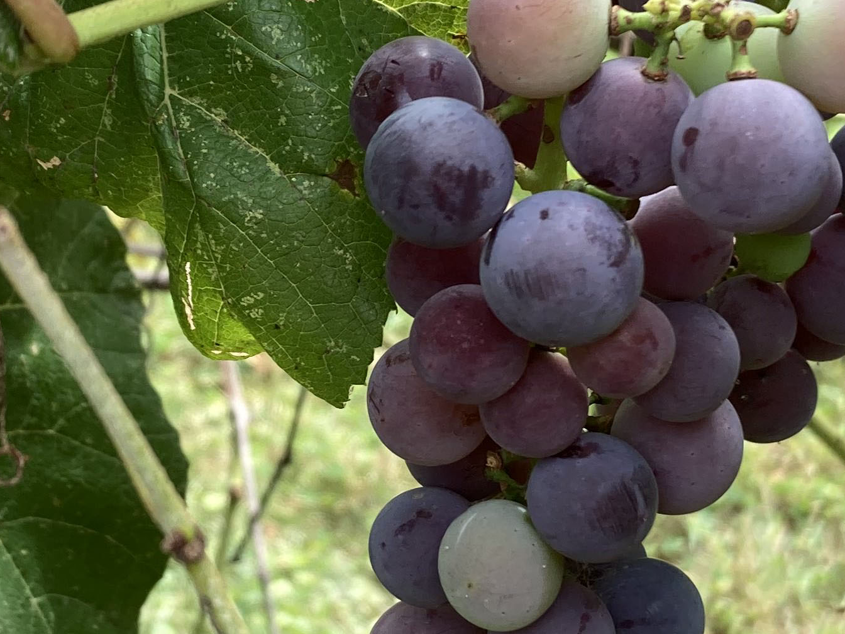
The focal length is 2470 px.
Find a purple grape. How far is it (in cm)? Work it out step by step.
Position in the image: (562, 270)
Edges: (478, 262), (643, 277)
Size in the image = sqrt((643 - 478)^2 + (277 - 262)^2) = 166 px
Real size: about 1.8 cm
Distance = focal length * real size / size in the image = 2470 * 1.8 / 166 = 26.8 cm
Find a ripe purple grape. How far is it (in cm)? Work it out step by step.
Position in the image: (750, 155)
Edges: (686, 204), (813, 110)
Size in the image = sqrt((813 - 686)^2 + (204 - 110)^2) = 158 px
Real size: about 1.7 cm
Distance = focal length * real size / size in the image = 2470 * 1.7 / 158 = 26.6 cm
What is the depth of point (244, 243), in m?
0.319
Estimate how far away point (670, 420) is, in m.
0.288
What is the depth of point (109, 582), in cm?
38.3
